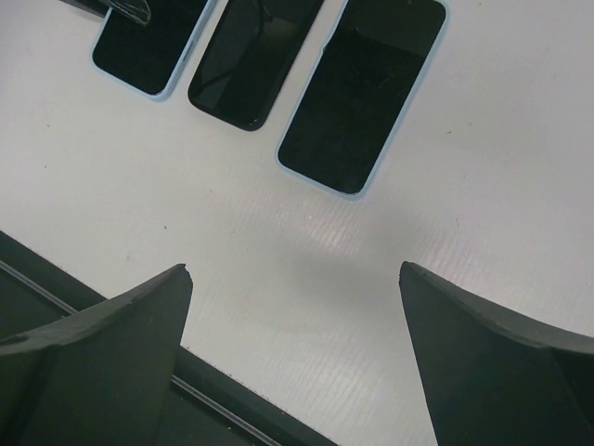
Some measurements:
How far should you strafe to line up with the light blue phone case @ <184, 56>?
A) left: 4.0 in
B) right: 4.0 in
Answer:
A
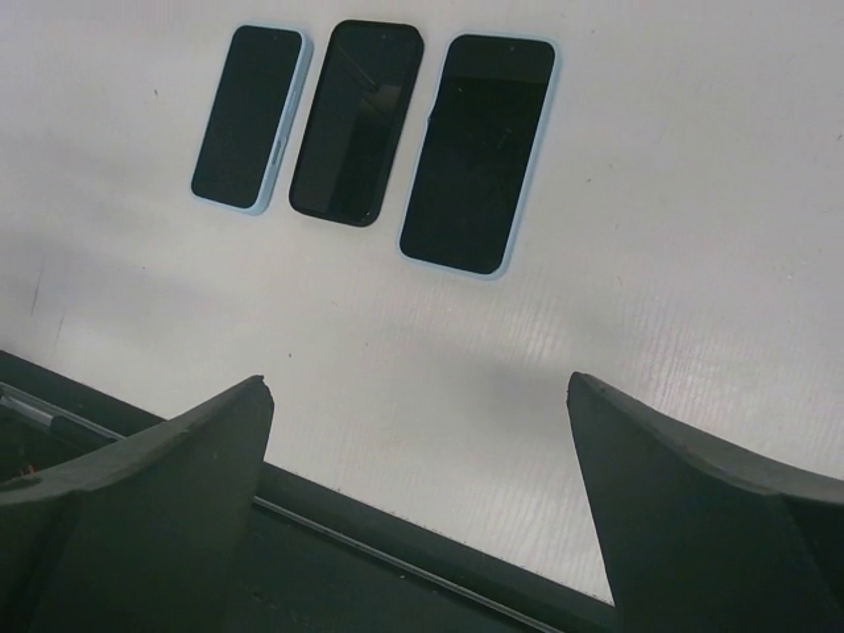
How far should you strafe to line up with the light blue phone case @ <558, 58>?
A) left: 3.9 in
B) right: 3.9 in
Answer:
B
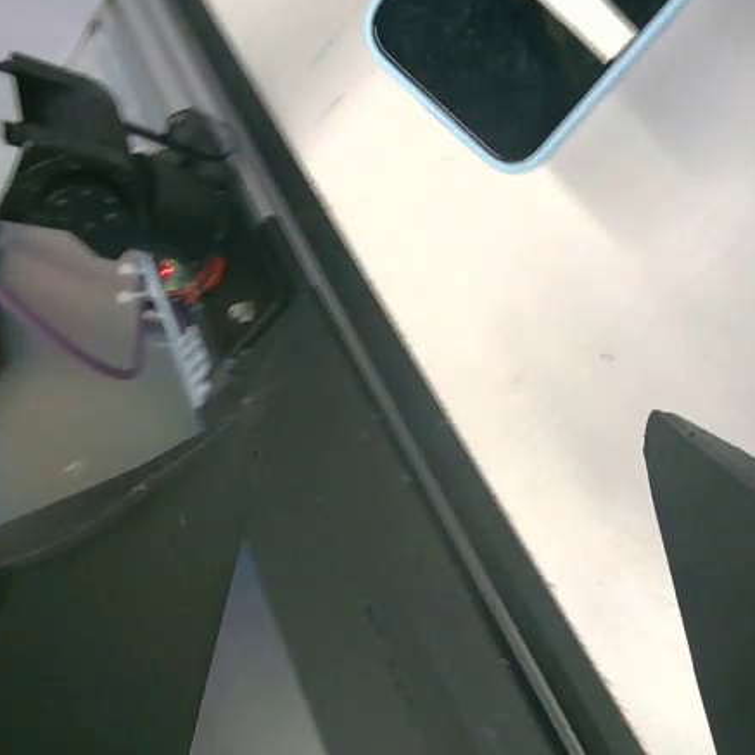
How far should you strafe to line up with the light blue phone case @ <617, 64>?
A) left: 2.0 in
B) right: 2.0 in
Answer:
B
